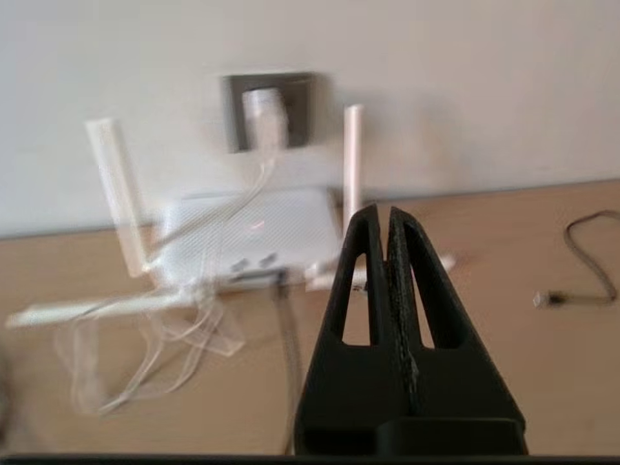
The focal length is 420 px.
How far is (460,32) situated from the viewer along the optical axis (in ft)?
1.418

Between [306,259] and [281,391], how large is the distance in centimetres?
14.1

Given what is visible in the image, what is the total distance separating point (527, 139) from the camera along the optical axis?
547 mm

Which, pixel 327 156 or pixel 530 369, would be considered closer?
pixel 530 369

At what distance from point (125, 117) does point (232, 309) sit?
230mm

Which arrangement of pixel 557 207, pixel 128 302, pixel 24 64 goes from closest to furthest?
pixel 24 64 < pixel 128 302 < pixel 557 207

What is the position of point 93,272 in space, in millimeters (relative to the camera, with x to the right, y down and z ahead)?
(-256, 47, 523)

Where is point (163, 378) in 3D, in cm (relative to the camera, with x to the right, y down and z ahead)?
(-14.4, 14.4, 42.4)

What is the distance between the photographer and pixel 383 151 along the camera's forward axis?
530 mm

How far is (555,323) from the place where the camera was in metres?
0.449

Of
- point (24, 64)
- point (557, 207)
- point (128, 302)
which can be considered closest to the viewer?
point (24, 64)

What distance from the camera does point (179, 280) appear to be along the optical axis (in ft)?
1.517

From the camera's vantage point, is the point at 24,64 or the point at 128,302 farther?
the point at 128,302

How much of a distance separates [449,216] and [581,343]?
0.734 ft

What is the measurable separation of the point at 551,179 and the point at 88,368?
0.648 metres

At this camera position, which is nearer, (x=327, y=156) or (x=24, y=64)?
(x=24, y=64)

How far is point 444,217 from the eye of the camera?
0.566m

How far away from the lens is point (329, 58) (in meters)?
0.436

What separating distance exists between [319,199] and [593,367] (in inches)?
14.26

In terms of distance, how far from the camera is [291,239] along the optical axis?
0.493 meters

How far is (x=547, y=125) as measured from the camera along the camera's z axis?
1.760 feet

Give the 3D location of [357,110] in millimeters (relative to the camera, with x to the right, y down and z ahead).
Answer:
(51, -130, 447)

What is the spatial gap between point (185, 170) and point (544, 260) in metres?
0.457
